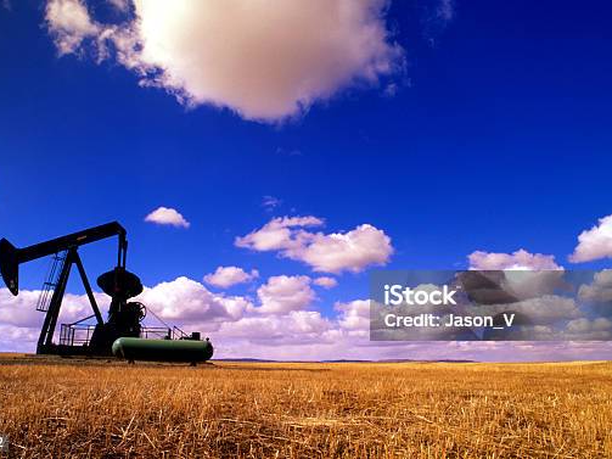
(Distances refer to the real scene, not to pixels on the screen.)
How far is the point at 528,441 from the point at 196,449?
235 inches

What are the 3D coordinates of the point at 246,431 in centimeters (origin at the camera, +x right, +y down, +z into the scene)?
(-112, 379, 938)

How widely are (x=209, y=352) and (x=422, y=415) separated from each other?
1266 inches

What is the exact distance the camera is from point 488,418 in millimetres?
11597

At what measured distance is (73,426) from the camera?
9115 mm

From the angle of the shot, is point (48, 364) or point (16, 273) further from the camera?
point (16, 273)

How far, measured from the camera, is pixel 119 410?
10.8 metres

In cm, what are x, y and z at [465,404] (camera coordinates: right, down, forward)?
(445, 489, 1399)

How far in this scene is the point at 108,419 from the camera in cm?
990

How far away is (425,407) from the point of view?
42.9 ft

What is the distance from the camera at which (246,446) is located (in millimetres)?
8502

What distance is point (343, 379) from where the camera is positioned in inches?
976

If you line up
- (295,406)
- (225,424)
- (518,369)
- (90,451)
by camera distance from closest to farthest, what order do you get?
(90,451) < (225,424) < (295,406) < (518,369)

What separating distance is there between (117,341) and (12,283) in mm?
12719

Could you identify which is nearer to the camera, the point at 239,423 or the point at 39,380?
the point at 239,423

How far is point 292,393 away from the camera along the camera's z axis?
50.3ft

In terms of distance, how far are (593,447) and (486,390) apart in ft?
36.7

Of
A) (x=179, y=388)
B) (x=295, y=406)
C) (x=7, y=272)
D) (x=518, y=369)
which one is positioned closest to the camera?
(x=295, y=406)

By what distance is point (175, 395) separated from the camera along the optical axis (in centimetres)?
1372

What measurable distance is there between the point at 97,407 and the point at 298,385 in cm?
892

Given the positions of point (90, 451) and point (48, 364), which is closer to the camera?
point (90, 451)

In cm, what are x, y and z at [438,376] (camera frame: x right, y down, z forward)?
(815, 905, 3080)

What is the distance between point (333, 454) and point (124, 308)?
42102 mm
